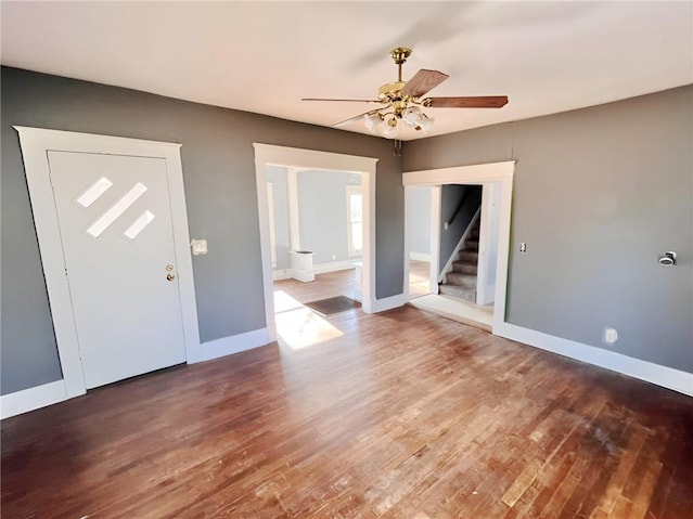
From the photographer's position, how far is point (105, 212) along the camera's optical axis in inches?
106

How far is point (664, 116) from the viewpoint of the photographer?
264 centimetres

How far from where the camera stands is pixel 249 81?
249cm

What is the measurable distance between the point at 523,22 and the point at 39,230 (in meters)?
3.58

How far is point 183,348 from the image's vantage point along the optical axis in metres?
3.23

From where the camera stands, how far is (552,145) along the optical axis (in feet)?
10.9

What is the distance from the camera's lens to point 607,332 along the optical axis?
311 cm

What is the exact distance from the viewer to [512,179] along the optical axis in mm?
3631

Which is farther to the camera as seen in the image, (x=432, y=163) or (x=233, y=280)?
(x=432, y=163)

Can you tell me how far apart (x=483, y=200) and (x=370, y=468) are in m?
4.34

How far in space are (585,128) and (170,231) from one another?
416cm

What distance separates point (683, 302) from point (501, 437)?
2049mm

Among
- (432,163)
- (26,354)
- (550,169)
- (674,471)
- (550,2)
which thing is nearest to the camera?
(550,2)

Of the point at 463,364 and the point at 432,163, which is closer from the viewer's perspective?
the point at 463,364

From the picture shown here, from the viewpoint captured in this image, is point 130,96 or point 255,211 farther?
point 255,211

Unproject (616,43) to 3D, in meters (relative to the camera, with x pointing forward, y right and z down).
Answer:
(1.89, 1.63, -1.31)

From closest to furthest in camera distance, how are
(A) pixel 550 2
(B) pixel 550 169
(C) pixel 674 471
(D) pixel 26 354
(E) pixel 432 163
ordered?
(A) pixel 550 2, (C) pixel 674 471, (D) pixel 26 354, (B) pixel 550 169, (E) pixel 432 163

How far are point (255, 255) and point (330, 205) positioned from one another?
4.47m

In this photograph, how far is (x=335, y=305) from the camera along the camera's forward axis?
204 inches

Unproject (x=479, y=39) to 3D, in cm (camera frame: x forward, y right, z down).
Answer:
(186, 79, -131)

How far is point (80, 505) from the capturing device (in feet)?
5.67

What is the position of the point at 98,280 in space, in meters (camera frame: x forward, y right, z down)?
(2.72, -2.16, 0.18)

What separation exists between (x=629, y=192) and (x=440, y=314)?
2.59m
